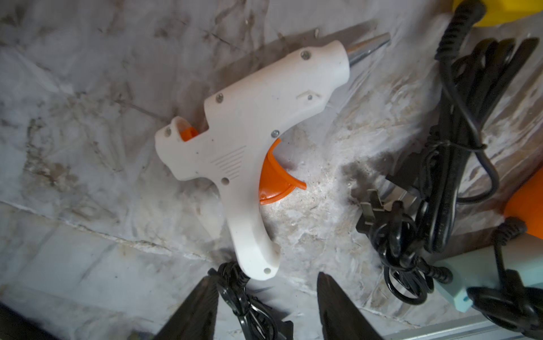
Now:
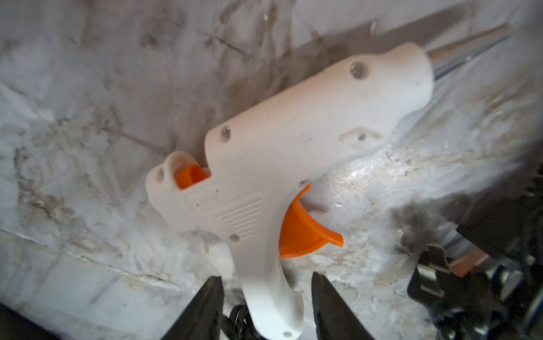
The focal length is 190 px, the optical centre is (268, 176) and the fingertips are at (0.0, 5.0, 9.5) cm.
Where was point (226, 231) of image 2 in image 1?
[219, 175]
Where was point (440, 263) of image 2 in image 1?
[377, 205]
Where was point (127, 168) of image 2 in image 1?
[133, 135]
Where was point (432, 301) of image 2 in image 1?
[369, 228]
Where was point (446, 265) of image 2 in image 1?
[381, 206]
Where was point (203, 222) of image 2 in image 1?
[201, 167]
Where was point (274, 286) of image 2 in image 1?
[257, 225]
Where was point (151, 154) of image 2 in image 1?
[156, 122]
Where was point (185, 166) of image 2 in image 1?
[184, 129]
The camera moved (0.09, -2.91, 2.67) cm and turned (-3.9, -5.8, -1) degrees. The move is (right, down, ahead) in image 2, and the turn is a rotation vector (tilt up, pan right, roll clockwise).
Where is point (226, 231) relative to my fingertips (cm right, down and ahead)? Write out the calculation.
Match in image 1: (219, 175)
Lens distortion: small
Corrected for the turn = (219, 175) rotated by (3.9, 5.8, 1) degrees = (239, 162)
Disparity in y = 162 − 231 = -69 px
Pixels from centre = 162 − 176 = -14 px
Depth = (focal length × move down − pixels from centre × move ahead) / disparity = (190 × (-2.91) − (-14) × 2.67) / (-69) = (-552.9 − (-37.38)) / (-69) = -515.52 / (-69) = 7.5 cm
Right of the camera ≈ -1.6 cm
Down from the camera ≈ 2.0 cm
From the fingertips = (right, down, depth) − fingertips = (-1.6, 2.0, 7.5) − (0.0, 5.0, 9.5) = (-1.6, -3.0, -2.0) cm
Between the fingers? no
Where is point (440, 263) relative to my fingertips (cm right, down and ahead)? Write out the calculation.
Match in image 1: (377, 205)
Lens distortion: small
Corrected for the turn = (377, 205) rotated by (3.9, 5.8, 1) degrees = (403, 196)
Disparity in y = 196 − 263 = -67 px
Pixels from centre = 196 − 176 = 20 px
Depth = (focal length × move down − pixels from centre × move ahead) / disparity = (190 × (-2.91) − 20 × 2.67) / (-67) = (-552.9 − 53.4) / (-67) = -606.3 / (-67) = 9.0 cm
Right of the camera ≈ 8.2 cm
Down from the camera ≈ 3.9 cm
From the fingertips = (right, down, depth) − fingertips = (8.2, 3.9, 9.0) − (0.0, 5.0, 9.5) = (8.2, -1.1, -0.5) cm
Between the fingers? no
